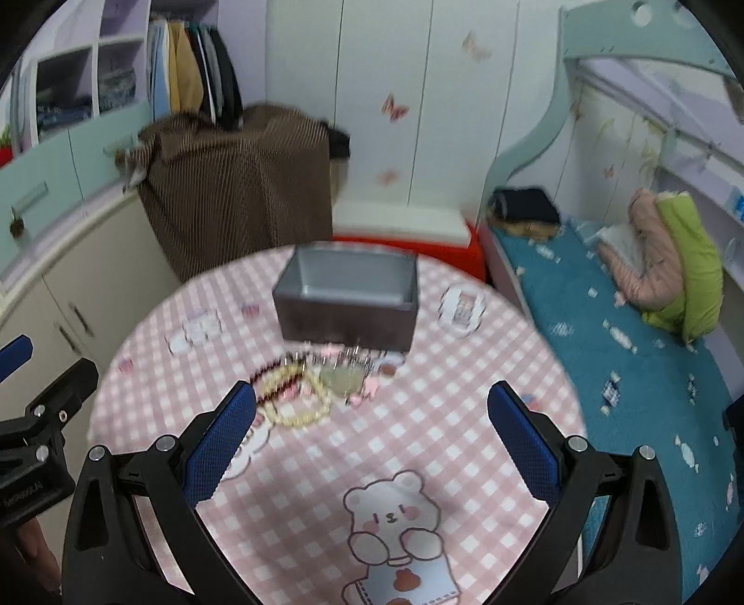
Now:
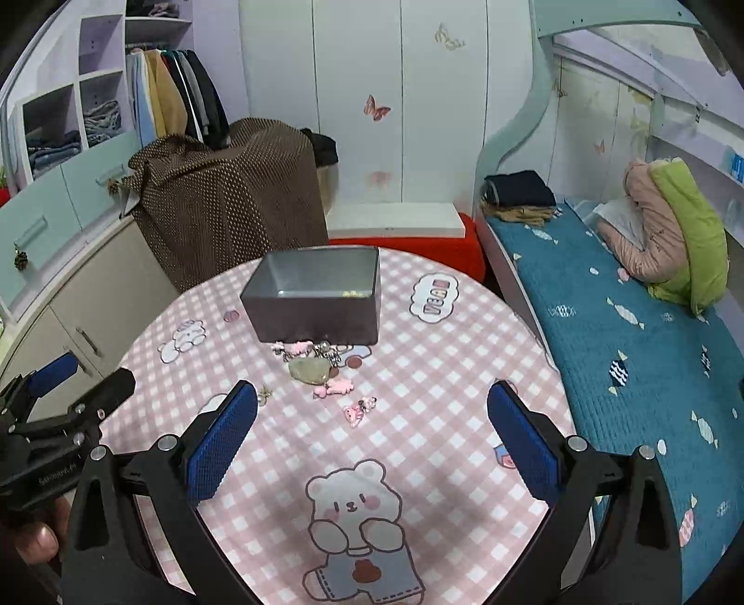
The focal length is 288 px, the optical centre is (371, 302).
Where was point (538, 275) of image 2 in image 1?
[539, 292]
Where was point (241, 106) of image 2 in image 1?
[257, 89]
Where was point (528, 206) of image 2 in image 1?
[535, 222]
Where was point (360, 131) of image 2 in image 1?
[375, 128]
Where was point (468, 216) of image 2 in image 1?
[472, 225]
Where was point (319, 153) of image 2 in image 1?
[333, 146]
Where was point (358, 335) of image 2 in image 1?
[391, 342]
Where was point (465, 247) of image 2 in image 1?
[468, 255]
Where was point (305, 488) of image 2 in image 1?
[343, 500]
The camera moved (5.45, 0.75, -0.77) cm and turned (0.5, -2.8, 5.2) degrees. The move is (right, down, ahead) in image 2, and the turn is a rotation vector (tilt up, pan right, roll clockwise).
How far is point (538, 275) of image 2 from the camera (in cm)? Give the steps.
Match in image 1: (539, 292)
Lens distortion: too large to triangulate
Estimated depth ≈ 83.4 cm
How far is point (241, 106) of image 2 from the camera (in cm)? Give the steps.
Match in image 1: (257, 89)
Lens distortion: too large to triangulate
Estimated depth ≈ 103.6 cm
